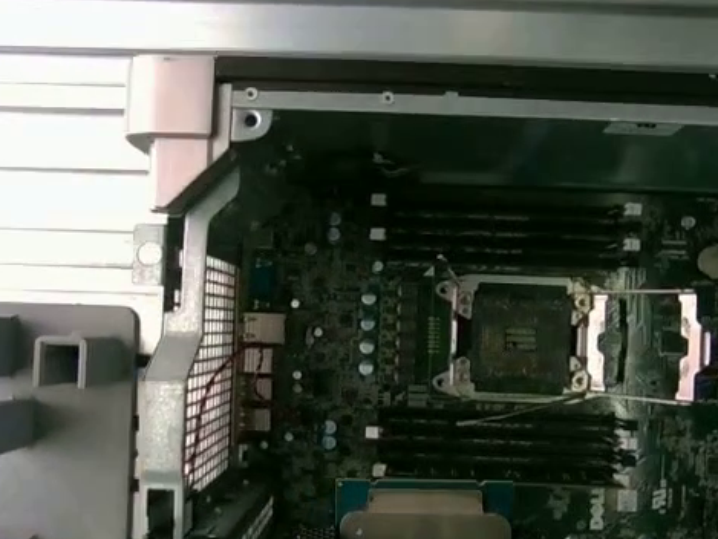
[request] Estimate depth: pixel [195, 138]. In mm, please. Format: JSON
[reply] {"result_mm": 229}
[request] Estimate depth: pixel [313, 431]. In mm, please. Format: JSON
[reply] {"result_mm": 361}
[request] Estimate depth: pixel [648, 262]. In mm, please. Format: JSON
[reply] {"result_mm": 359}
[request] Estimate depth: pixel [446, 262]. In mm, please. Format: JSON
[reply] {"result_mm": 365}
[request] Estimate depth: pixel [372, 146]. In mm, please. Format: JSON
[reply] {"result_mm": 290}
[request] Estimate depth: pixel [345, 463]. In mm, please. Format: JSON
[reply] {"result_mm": 358}
